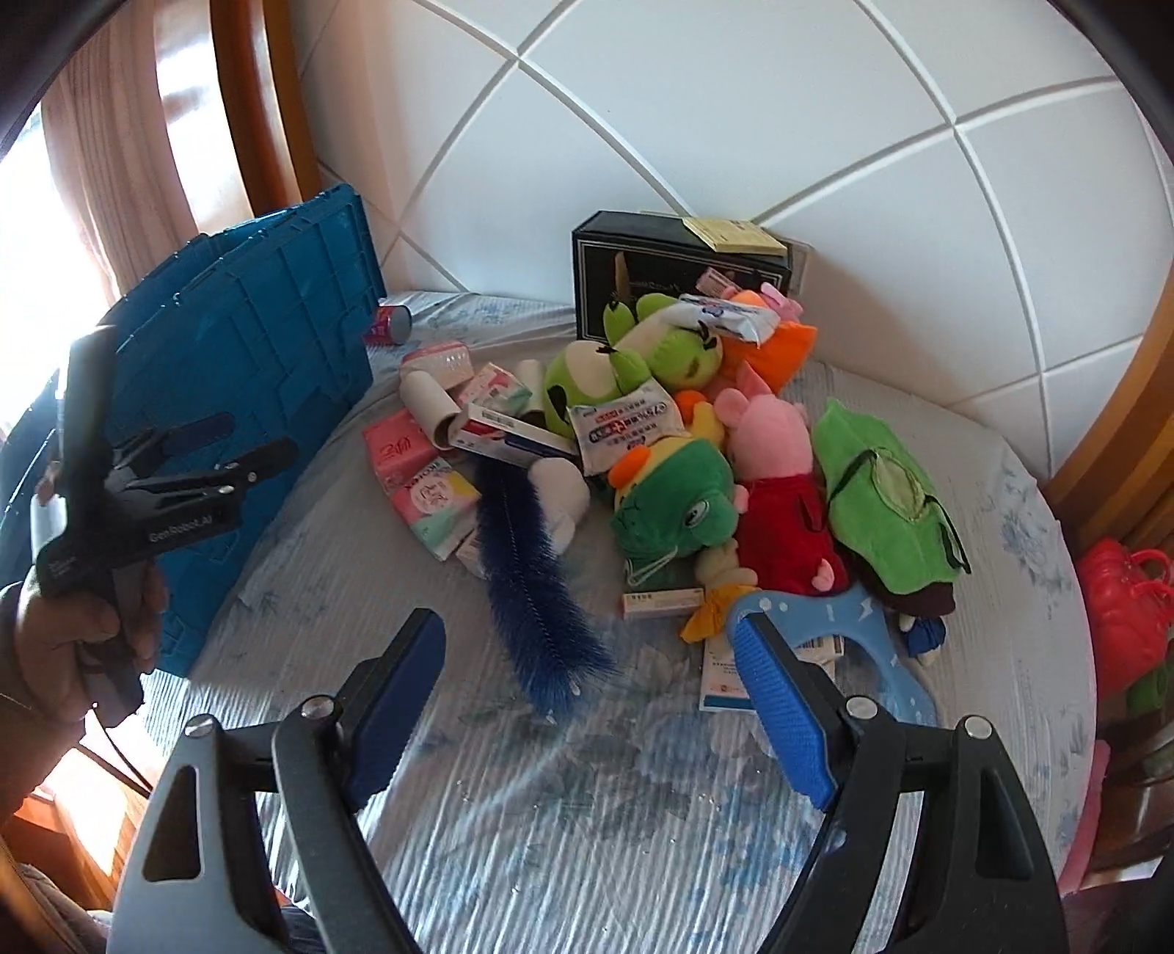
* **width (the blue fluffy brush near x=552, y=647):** 0.061 m
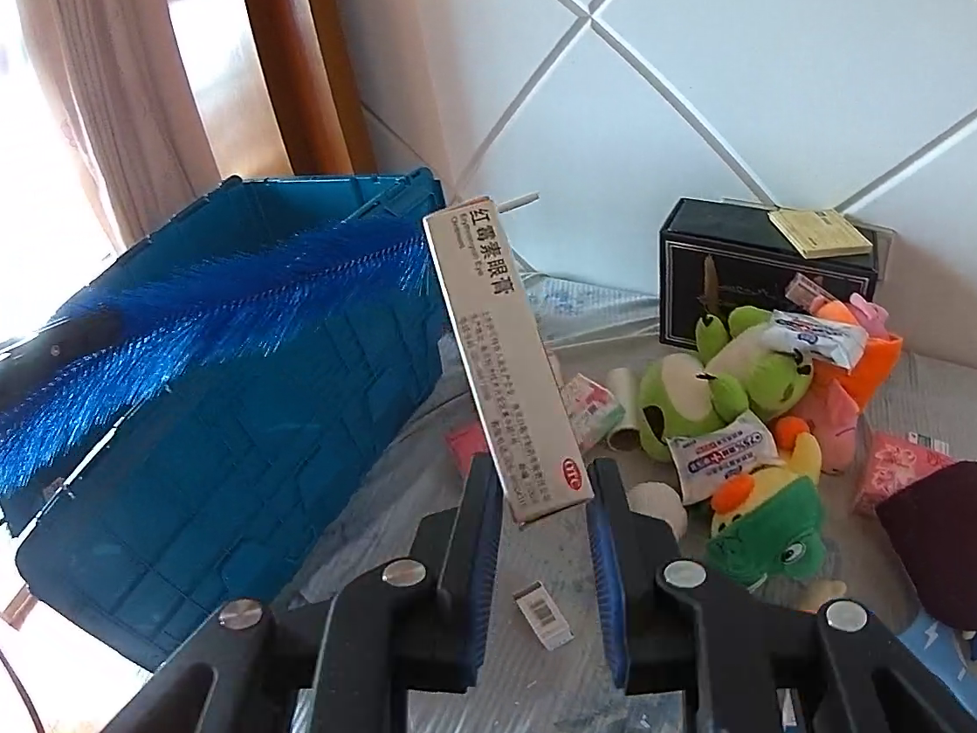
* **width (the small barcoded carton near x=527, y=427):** 0.017 m
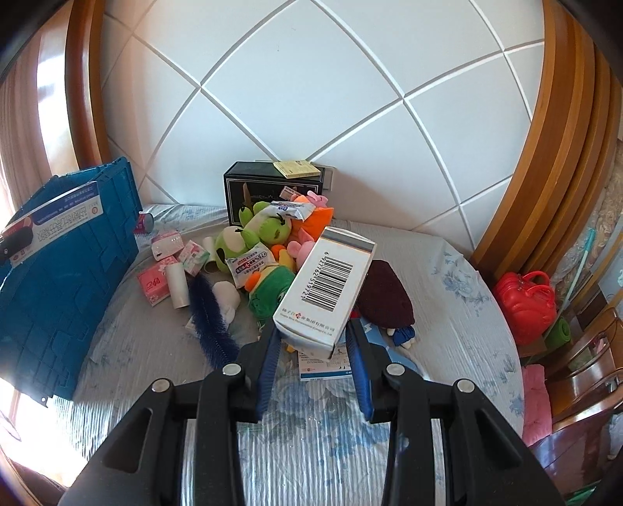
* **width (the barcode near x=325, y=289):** 0.015 m
